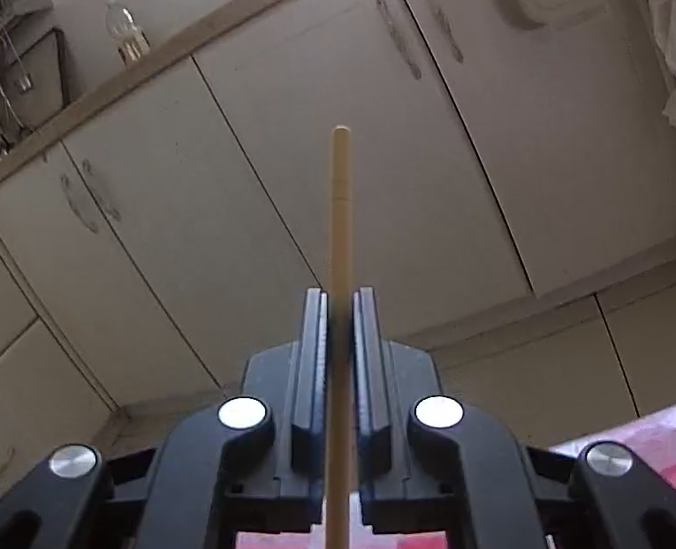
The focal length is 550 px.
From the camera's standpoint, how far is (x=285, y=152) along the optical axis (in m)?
0.927

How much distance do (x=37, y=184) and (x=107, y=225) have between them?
199mm

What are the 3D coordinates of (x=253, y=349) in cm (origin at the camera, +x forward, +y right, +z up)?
(118.8, -18.5, -16.9)

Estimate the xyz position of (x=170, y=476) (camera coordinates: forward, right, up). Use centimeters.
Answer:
(7.1, -2.3, -2.9)

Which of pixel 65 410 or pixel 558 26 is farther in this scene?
pixel 65 410

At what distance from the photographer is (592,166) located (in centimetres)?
81.3

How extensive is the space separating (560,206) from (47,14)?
1.546m

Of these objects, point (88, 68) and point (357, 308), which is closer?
point (357, 308)

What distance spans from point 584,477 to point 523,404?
88.6cm

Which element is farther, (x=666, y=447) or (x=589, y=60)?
(x=589, y=60)

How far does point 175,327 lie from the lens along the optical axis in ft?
3.925

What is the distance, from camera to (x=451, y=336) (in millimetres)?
1078

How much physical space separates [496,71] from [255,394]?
2.615 feet

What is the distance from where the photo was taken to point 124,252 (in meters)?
1.115

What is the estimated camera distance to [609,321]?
36.59 inches

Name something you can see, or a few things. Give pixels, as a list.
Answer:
- chopstick (339,221)

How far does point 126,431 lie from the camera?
1393 millimetres

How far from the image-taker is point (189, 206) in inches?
40.24
